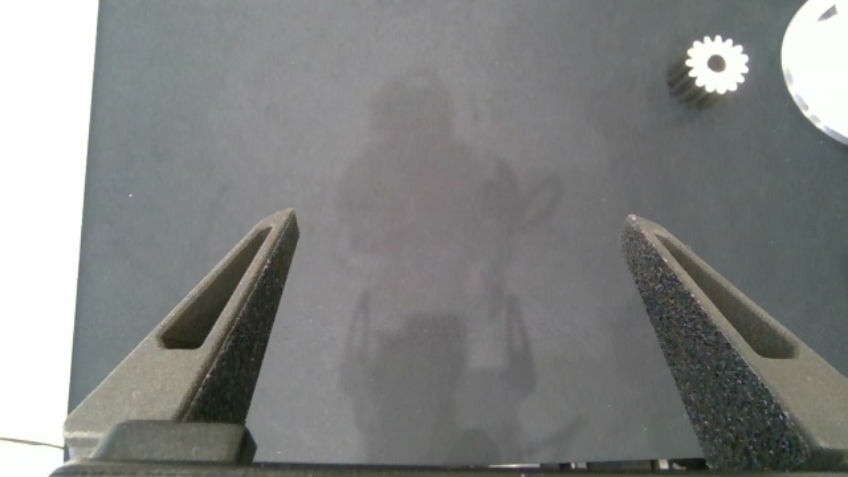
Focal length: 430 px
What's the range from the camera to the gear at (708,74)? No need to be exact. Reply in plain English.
In this image, the depth of the gear at (708,74) is roughly 294 mm.
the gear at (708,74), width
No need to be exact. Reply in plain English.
The breadth of the gear at (708,74) is about 41 mm.
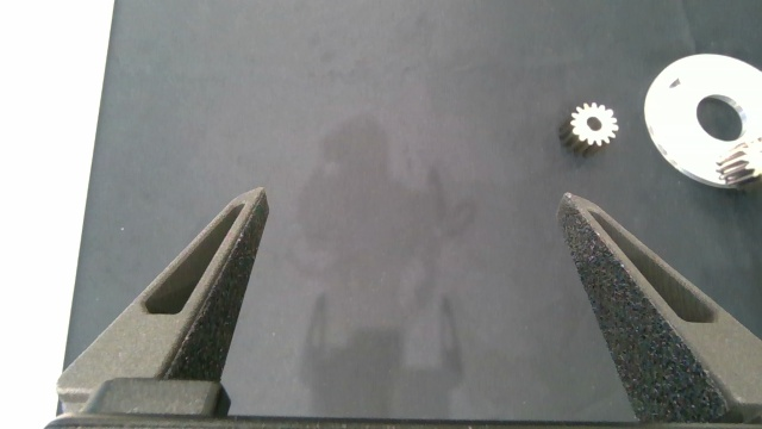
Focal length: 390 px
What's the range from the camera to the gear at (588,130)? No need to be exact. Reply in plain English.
In this image, the depth of the gear at (588,130) is roughly 342 mm.
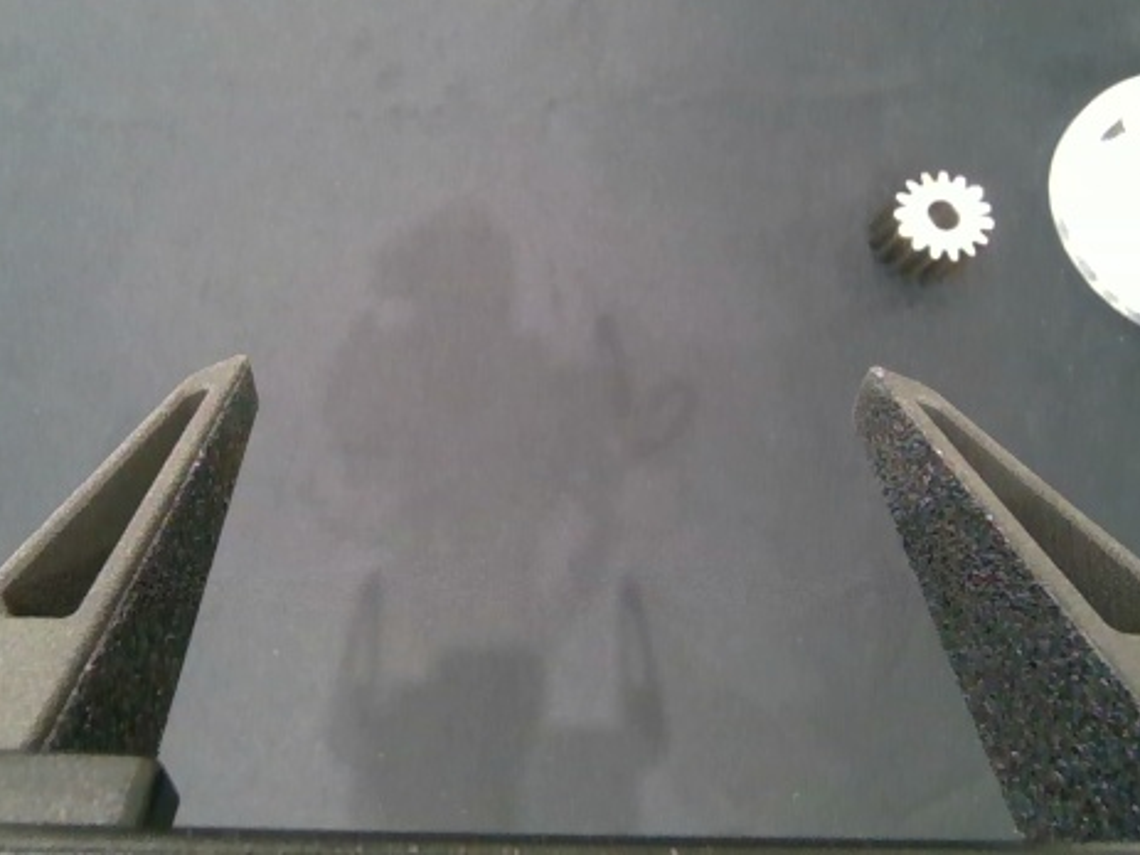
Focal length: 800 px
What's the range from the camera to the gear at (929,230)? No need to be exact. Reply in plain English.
In this image, the depth of the gear at (929,230) is roughly 338 mm.
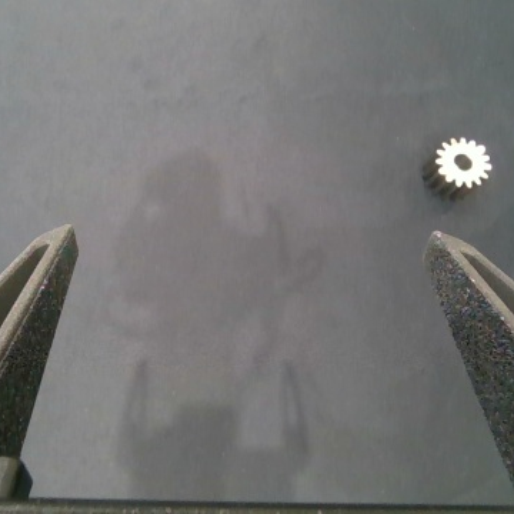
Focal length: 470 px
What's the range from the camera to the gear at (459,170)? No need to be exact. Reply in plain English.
In this image, the depth of the gear at (459,170) is roughly 349 mm.
